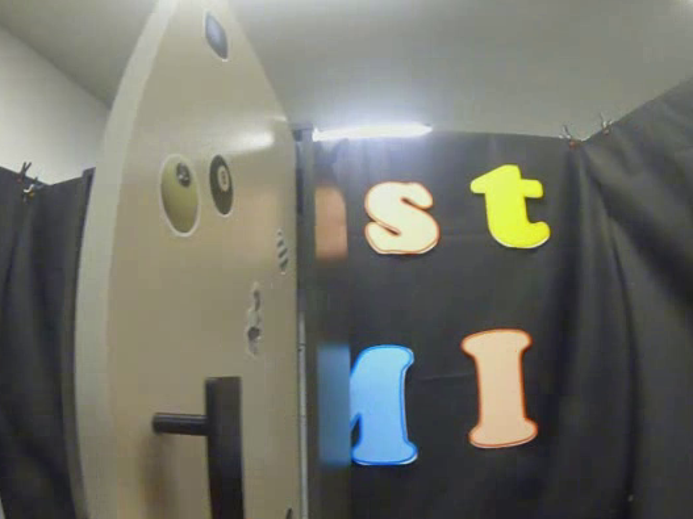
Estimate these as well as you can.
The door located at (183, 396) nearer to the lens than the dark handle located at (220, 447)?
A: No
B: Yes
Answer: A
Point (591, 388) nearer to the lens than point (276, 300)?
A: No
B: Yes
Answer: A
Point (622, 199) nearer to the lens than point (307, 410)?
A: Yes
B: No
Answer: B
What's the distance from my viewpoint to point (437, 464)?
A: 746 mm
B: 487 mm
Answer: A
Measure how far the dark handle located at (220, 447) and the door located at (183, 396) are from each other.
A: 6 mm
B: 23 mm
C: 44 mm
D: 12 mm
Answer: C
